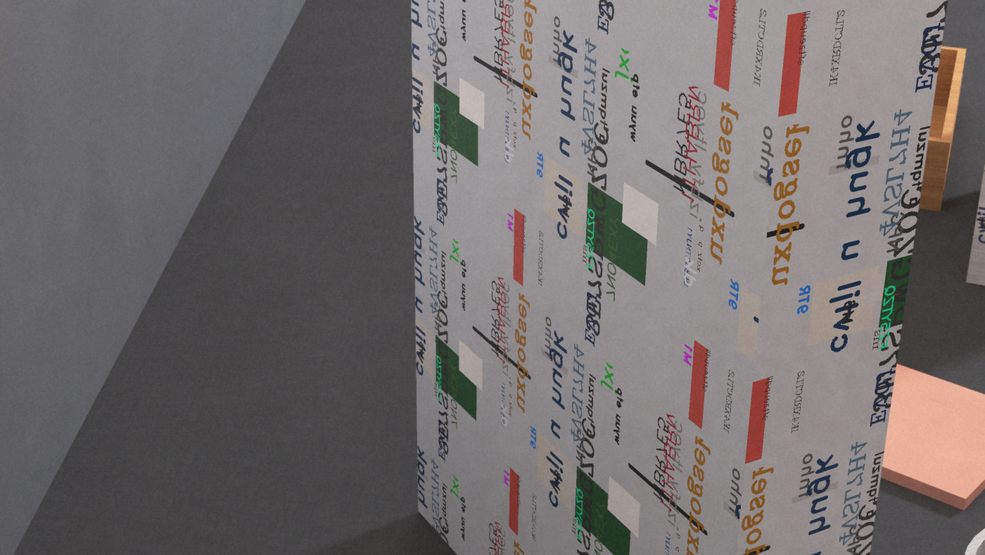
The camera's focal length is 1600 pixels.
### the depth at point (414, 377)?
772mm

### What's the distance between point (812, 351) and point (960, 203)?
559mm

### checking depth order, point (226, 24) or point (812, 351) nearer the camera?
point (812, 351)

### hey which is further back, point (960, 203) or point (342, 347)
point (960, 203)

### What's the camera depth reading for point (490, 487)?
602mm

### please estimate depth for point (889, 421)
729mm

